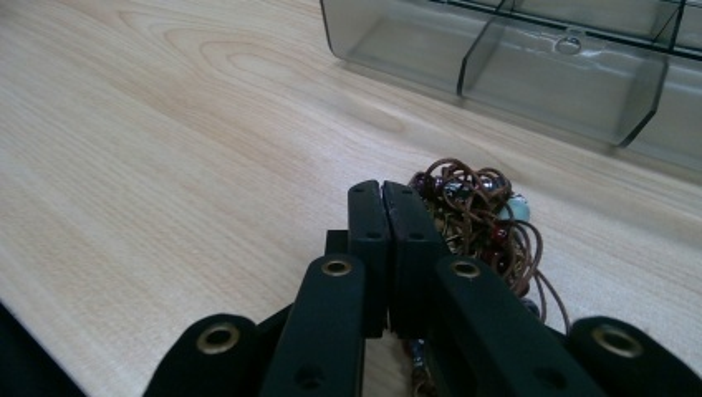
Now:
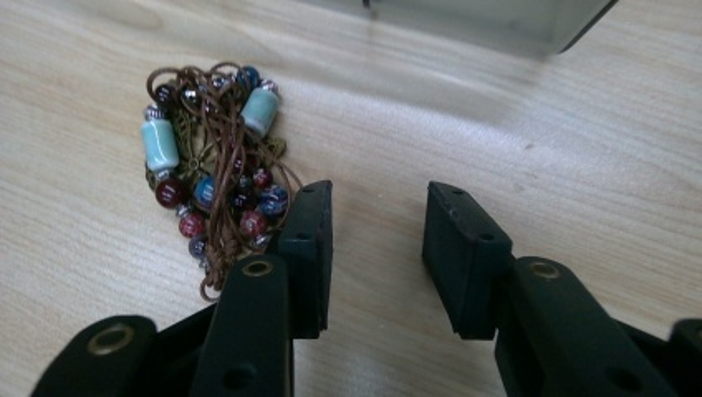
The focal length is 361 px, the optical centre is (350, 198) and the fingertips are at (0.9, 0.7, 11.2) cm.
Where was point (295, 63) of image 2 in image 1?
[535, 182]
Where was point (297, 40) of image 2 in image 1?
[535, 163]
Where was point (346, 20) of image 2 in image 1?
[584, 154]
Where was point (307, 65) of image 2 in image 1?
[547, 186]
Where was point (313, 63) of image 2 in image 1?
[554, 185]
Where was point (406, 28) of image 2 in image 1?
[648, 170]
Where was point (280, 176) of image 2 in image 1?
[535, 286]
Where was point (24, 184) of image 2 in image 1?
[249, 238]
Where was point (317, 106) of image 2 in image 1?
[561, 224]
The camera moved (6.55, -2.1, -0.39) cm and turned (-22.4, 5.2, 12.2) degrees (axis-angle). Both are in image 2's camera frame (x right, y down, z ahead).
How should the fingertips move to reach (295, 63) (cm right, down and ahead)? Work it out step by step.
Same point in image 1: (535, 182)
Lens distortion: small
Corrected for the turn = (535, 182) rotated by (22.4, -5.2, -12.2) degrees = (491, -5)
Shift in x = 491 − 295 = 196 px
Pixels from centre = 491 − 350 = 141 px
Depth = (focal length × move right − pixels from centre × move ahead) ÷ shift = (361 × 6.55 − 141 × (-0.39)) ÷ 196 = (2364.55 − (-54.99)) ÷ 196 = 2419.54 ÷ 196 = 12.3 cm
Right of the camera = (x − centre x) × depth ÷ focal length = (295 − 350) × 12.3 ÷ 361 = -1.9 cm
Down from the camera = (y − centre y) × depth ÷ focal length = (63 − 198) × 12.3 ÷ 361 = -4.6 cm
Offset = (right, down, depth) − fingertips = (-1.9, -4.6, 12.3) − (0.9, 0.7, 11.2) = (-2.8, -5.3, 1.1) cm
Would closing now pinch that exact spot? no
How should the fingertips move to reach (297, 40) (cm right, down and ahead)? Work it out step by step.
Same point in image 1: (535, 163)
Lens distortion: small
Corrected for the turn = (535, 163) rotated by (22.4, -5.2, -12.2) degrees = (490, -29)
Shift in x = 490 − 297 = 193 px
Pixels from centre = 490 − 350 = 140 px
Depth = (focal length × move right − pixels from centre × move ahead) ÷ shift = (361 × 6.55 − 140 × (-0.39)) ÷ 193 = (2364.55 − (-54.6)) ÷ 193 = 2419.15 ÷ 193 = 12.5 cm
Right of the camera = (x − centre x) × depth ÷ focal length = (297 − 350) × 12.5 ÷ 361 = -1.8 cm
Down from the camera = (y − centre y) × depth ÷ focal length = (40 − 198) × 12.5 ÷ 361 = -5.5 cm
Offset = (right, down, depth) − fingertips = (-1.8, -5.5, 12.5) − (0.9, 0.7, 11.2) = (-2.7, -6.2, 1.3) cm
Would closing now pinch that exact spot? no
